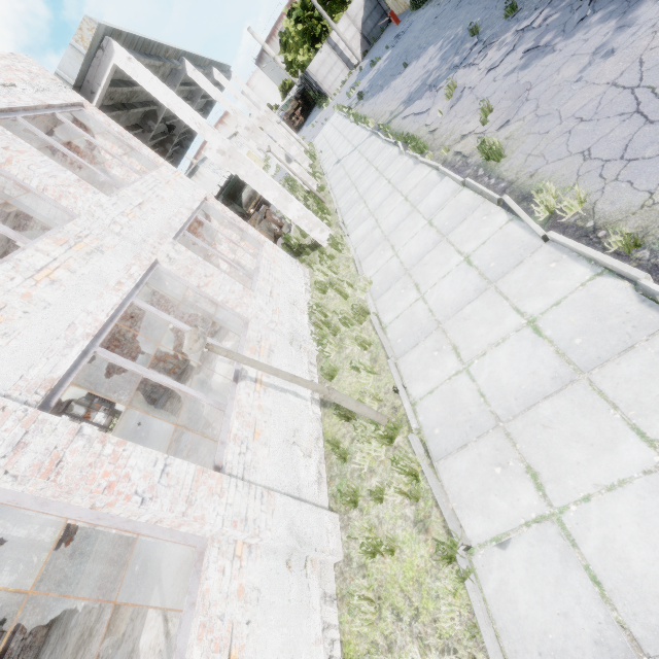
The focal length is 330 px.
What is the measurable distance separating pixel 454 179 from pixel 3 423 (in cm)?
846

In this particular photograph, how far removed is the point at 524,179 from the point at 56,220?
8.34 m

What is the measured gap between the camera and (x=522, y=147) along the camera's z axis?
6.32 metres

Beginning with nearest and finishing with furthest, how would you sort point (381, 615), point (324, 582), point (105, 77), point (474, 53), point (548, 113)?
point (381, 615) < point (324, 582) < point (548, 113) < point (105, 77) < point (474, 53)

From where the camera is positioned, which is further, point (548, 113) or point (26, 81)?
point (26, 81)

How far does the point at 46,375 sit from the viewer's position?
3.68 metres

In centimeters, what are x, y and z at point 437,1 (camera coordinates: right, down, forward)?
(646, -1969, 1978)

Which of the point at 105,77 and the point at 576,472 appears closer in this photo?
the point at 576,472

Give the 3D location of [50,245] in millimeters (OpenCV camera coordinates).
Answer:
(-4111, -1239, 4863)

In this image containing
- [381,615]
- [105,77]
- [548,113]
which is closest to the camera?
[381,615]

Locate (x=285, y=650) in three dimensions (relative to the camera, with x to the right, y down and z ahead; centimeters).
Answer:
(-47, 346, 355)

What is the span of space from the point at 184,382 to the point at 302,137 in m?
33.2

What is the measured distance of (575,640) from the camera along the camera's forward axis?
2561mm

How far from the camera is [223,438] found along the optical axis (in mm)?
4914

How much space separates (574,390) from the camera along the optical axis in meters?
3.50

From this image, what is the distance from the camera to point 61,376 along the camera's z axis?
3.78m

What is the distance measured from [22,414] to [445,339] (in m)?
5.27

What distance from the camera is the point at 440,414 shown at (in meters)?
4.61

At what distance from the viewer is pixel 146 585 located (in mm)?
6035

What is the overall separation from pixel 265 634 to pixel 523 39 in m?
13.3

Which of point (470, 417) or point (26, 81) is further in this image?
point (26, 81)

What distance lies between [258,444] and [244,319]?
308 centimetres

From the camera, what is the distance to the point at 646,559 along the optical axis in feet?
8.30
